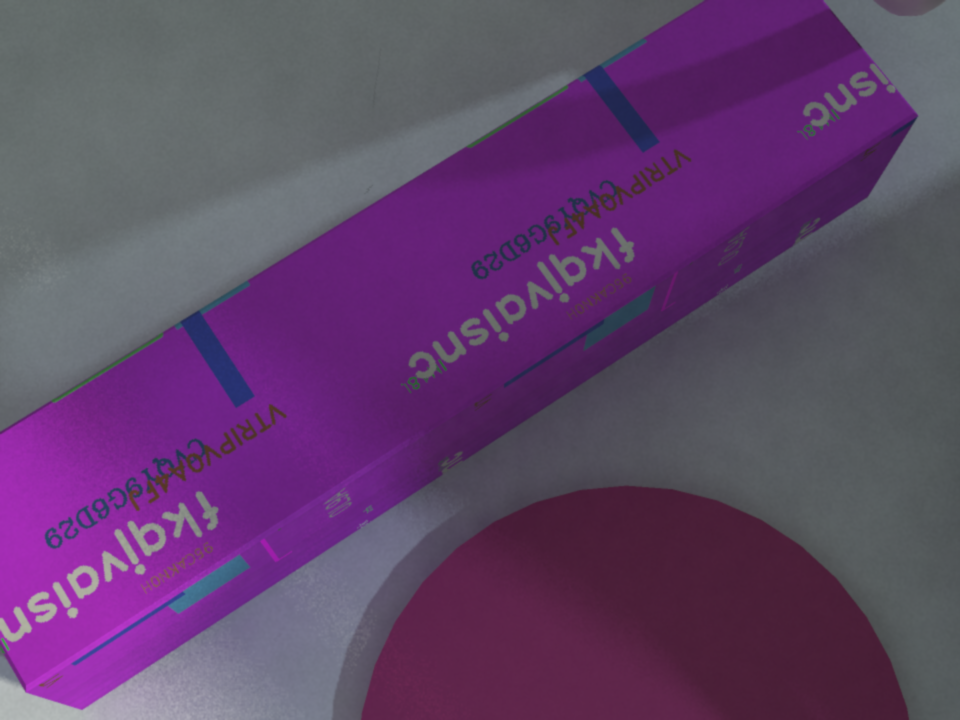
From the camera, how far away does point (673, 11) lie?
336 millimetres

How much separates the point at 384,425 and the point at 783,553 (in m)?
0.085

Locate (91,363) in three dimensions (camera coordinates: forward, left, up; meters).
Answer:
(0.312, 0.079, -0.001)

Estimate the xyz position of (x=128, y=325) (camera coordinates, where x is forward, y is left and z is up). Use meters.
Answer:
(0.315, 0.072, 0.007)

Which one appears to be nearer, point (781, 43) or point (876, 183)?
point (781, 43)

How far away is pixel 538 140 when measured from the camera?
283 millimetres

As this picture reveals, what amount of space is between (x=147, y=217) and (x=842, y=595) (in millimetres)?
160

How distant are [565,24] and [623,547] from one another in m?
0.116

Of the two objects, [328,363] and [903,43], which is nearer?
[328,363]

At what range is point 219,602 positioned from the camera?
11.16 inches

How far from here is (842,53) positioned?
0.948 feet

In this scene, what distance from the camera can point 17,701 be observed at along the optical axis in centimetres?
29.3

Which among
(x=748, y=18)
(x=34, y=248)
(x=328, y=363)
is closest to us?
(x=328, y=363)

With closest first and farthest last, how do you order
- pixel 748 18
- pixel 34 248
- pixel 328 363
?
pixel 328 363, pixel 748 18, pixel 34 248

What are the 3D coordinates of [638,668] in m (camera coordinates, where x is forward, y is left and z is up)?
(0.291, -0.030, -0.058)

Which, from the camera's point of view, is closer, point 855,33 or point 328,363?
point 328,363

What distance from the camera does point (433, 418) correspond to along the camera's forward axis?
268 millimetres

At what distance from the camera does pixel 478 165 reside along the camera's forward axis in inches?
11.10

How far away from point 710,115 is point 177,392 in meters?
0.109

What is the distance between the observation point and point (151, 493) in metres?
0.264

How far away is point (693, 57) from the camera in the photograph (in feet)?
0.946

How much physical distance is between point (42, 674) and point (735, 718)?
0.125m

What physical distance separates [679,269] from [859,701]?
8.9 cm
